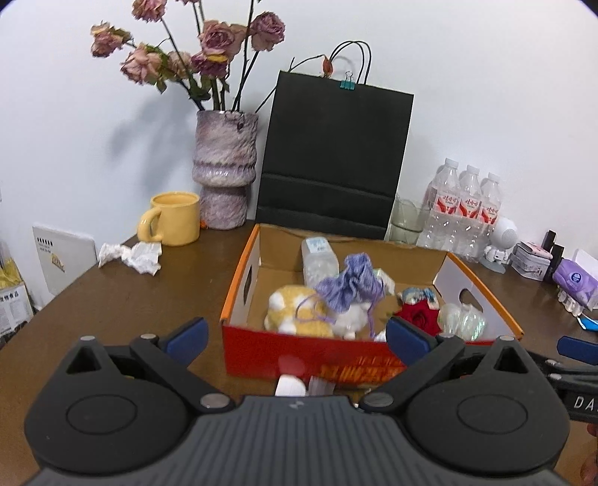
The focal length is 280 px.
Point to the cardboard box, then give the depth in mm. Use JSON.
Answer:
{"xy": [239, 288], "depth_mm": 270}

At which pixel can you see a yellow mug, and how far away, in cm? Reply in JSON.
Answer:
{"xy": [175, 218], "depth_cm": 44.7}

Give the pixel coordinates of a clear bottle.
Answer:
[317,258]

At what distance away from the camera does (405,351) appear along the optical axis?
11.4cm

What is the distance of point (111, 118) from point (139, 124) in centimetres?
11.0

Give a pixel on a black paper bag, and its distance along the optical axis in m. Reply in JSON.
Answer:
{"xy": [332, 157], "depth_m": 0.481}

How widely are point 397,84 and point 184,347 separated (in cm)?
62.3

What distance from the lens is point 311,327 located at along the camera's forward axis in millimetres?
245

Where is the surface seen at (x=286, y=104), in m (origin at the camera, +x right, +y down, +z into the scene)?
(-0.019, -0.262, 0.451)

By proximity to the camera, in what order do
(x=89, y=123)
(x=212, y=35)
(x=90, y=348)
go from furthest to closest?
1. (x=89, y=123)
2. (x=212, y=35)
3. (x=90, y=348)

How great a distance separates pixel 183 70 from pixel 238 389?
524 mm

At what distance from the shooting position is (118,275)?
0.358 meters

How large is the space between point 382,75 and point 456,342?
1.956 feet

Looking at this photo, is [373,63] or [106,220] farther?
[106,220]

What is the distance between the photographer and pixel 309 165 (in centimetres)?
49.0

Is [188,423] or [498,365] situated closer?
[188,423]

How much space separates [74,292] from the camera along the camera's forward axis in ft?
0.981

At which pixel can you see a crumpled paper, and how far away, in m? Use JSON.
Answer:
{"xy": [130, 254], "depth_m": 0.385}

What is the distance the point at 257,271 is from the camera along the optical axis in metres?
0.405

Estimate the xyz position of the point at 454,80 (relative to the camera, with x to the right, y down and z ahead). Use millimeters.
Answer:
(358, -388, 474)

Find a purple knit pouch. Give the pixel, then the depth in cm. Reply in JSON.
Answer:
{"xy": [349, 286], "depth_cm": 26.7}

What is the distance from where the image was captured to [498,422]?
0.041m

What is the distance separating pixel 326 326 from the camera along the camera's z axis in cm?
25.5
